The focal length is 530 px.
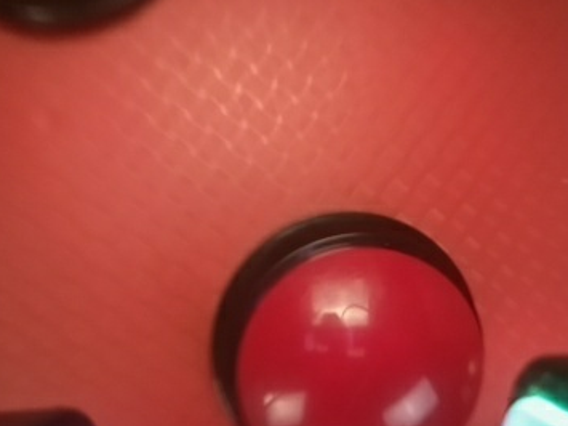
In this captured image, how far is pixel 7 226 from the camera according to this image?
0.171 meters

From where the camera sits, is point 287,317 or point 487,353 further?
point 487,353

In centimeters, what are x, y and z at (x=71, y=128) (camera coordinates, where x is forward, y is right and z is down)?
(17.2, -6.8, -2.7)

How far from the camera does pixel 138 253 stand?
17.3cm

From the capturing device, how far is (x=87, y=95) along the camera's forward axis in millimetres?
173

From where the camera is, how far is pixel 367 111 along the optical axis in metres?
0.177

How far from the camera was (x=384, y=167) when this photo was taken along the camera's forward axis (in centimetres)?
17.7

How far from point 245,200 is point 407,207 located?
0.178ft

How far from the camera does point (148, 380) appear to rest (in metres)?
0.172

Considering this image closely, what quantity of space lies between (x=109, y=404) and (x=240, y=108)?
4.18 inches

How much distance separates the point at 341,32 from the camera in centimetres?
17.7

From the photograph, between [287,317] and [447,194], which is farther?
[447,194]

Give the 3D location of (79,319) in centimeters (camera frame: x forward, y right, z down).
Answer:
(17.1, -6.7, 3.4)

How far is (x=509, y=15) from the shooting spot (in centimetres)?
18.0

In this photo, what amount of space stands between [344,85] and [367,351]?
8.8 centimetres

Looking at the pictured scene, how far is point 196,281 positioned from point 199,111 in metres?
0.055

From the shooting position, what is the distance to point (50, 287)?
17.1 centimetres

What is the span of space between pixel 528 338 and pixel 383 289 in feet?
0.244

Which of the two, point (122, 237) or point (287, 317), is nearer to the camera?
point (287, 317)

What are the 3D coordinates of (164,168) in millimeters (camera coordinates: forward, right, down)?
(174, -39, -14)
